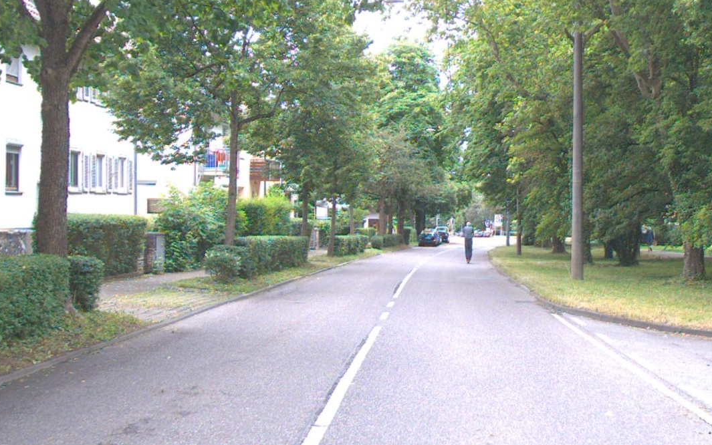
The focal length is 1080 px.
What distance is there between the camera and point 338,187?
5090 centimetres

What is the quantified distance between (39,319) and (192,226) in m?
23.4

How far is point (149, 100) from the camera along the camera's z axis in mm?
24826

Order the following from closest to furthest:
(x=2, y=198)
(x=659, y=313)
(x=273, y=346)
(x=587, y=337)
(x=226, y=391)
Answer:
(x=226, y=391) < (x=273, y=346) < (x=587, y=337) < (x=659, y=313) < (x=2, y=198)

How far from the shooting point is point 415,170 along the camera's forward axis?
7854cm

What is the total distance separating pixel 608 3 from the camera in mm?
28695

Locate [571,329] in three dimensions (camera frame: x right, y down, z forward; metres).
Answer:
(3.48, 1.65, 17.18)

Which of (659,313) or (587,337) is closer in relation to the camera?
(587,337)

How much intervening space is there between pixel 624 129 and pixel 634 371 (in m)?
22.4

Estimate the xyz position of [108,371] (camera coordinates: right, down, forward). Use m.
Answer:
(-2.66, 1.54, 12.00)

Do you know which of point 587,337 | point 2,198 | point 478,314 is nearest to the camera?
point 587,337

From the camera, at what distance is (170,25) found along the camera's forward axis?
16.8 metres

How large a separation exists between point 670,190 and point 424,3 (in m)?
16.2

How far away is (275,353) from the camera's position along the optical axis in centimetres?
1347

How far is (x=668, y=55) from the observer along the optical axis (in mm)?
25170

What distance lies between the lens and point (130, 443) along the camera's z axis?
25.8 feet

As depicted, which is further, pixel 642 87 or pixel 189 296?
pixel 642 87

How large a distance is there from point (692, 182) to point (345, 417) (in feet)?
71.4

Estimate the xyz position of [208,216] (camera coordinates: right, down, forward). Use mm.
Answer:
(-5070, -195, 37946)

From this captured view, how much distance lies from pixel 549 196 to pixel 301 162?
33.5 ft

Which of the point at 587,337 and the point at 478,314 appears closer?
the point at 587,337

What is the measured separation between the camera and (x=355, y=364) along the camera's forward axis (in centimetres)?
1243

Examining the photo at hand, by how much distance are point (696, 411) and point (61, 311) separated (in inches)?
338
